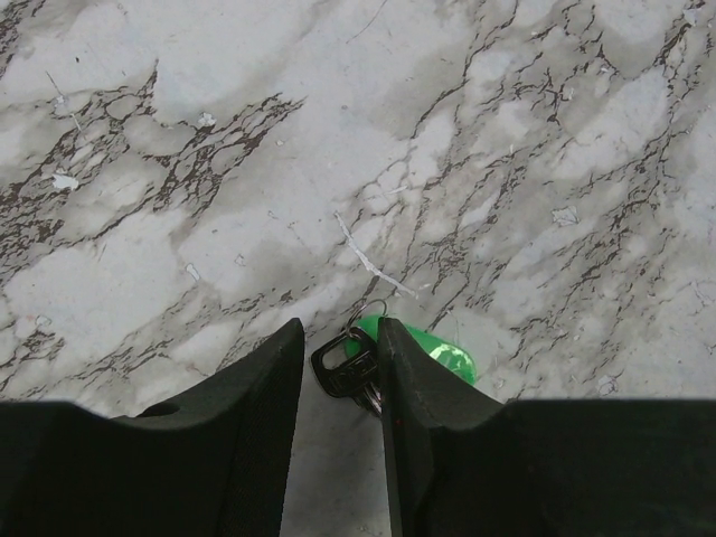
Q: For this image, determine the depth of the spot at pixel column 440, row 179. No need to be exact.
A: 17 centimetres
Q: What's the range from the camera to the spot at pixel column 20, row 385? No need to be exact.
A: 14 centimetres
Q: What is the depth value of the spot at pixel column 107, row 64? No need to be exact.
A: 17 centimetres
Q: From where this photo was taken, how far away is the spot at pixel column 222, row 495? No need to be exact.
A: 6 centimetres
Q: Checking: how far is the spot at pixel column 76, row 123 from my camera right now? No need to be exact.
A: 16 centimetres
